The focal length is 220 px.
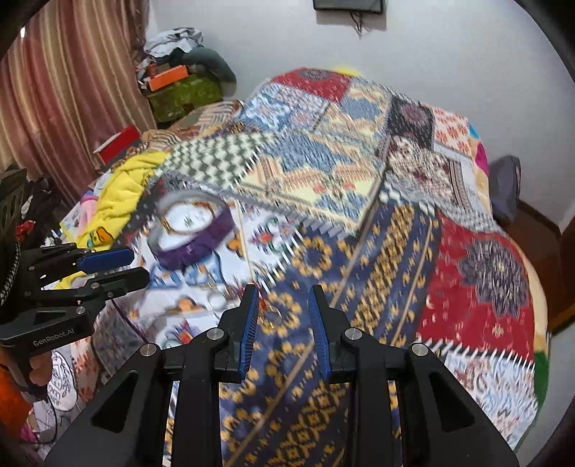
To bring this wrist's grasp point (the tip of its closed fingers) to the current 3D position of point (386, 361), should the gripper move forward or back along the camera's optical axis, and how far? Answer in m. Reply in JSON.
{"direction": "back", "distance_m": 0.065}

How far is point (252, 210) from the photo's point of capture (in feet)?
0.895

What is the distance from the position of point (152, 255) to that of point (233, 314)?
0.202m

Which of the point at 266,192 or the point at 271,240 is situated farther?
the point at 266,192

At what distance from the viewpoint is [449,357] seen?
0.118 m

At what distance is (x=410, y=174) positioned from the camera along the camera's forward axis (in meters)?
0.404

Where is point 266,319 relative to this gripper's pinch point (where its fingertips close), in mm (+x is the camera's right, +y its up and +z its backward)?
(-13, -38, -62)

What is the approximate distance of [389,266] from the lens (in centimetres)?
20.6

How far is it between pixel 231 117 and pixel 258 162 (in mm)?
349

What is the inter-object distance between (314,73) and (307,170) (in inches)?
21.96

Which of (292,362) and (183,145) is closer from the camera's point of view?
(292,362)

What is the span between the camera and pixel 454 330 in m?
0.133

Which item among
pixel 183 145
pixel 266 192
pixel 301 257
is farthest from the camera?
pixel 183 145

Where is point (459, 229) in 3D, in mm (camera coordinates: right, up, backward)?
(223, 10, -209)

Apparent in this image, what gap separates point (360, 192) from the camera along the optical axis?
258 millimetres

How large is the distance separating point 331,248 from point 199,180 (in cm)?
22.1

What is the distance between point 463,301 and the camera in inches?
5.89

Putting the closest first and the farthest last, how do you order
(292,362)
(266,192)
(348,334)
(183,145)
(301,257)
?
(348,334)
(292,362)
(301,257)
(266,192)
(183,145)

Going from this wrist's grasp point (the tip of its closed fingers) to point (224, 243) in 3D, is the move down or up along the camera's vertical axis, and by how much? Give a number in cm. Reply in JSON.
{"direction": "up", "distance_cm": 3.0}

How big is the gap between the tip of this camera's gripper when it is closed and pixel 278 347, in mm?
73

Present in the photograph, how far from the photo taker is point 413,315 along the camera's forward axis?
6.85 inches

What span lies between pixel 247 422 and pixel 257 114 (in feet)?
2.014

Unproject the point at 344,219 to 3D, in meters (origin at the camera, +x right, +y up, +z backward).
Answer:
(0.068, 0.019, -0.228)

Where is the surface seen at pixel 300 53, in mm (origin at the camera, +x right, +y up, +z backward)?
(132, 1189, -1066)

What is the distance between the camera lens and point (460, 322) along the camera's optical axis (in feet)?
0.444

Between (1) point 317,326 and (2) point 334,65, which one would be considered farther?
(2) point 334,65

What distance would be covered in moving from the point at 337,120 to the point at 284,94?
0.182 metres
